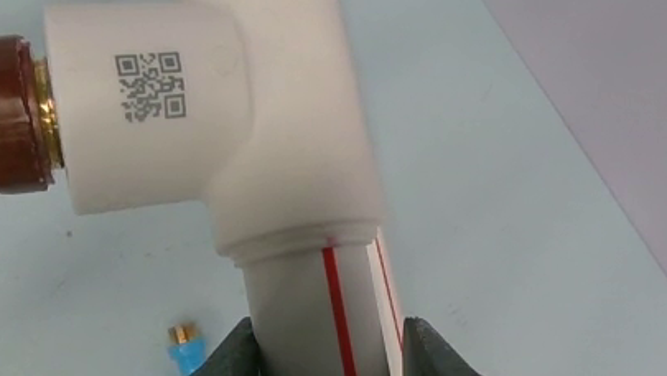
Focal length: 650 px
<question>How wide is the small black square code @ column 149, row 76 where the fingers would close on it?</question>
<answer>1.1 cm</answer>
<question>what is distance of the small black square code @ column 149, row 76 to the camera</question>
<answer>11.7 cm</answer>
